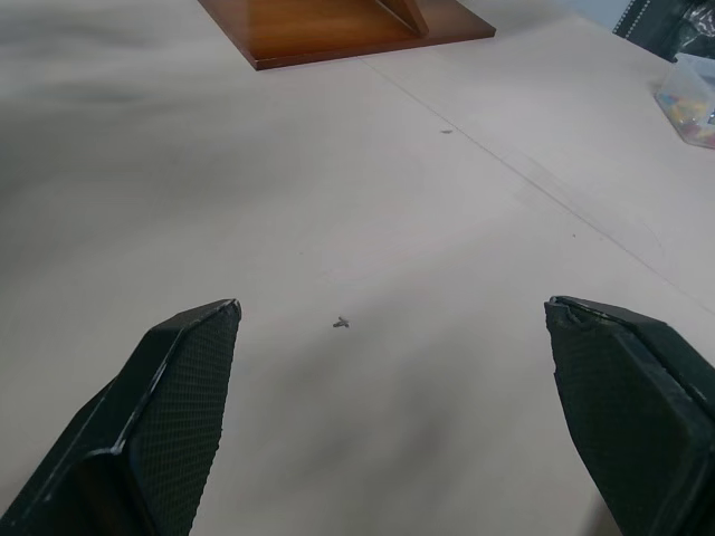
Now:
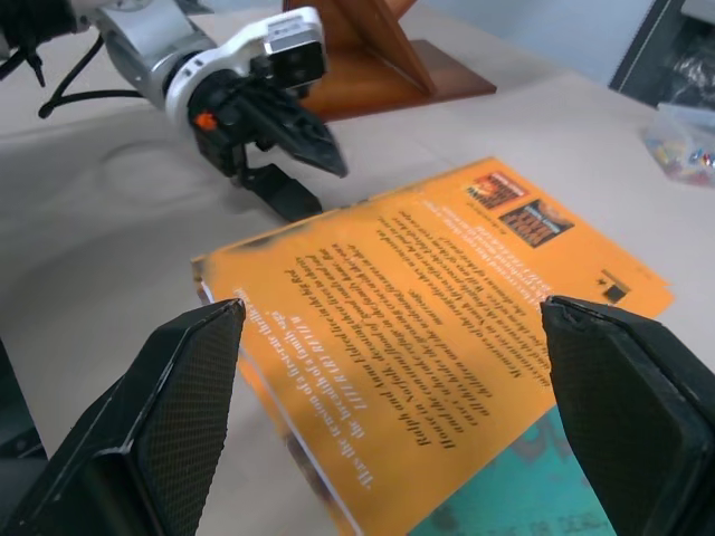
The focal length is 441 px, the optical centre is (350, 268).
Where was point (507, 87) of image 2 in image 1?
[507, 30]
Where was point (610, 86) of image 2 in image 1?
[617, 33]
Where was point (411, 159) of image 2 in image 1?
[397, 111]
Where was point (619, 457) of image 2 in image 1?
on the gripper
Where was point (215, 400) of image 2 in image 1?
on the gripper
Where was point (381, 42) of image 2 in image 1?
out of view
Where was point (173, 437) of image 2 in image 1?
on the gripper
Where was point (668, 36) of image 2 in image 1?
out of view
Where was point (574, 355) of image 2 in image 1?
on the gripper
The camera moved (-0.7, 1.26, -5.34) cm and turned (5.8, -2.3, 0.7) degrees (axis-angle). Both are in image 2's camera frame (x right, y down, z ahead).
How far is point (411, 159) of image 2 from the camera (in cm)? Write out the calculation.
Same point in image 1: (397, 111)
Lens distortion: small
With the camera's turn undone = (397, 111) rotated by (-5.8, 2.3, -0.7) degrees = (412, 158)
Disparity in x = 412 - 411 = 1 px, too small to triangulate
Estimated depth ~ 43.6 cm
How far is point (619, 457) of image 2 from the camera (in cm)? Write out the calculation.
Same point in image 1: it moves with the camera, so can't triangulate
Estimated depth ~ 7.0 cm
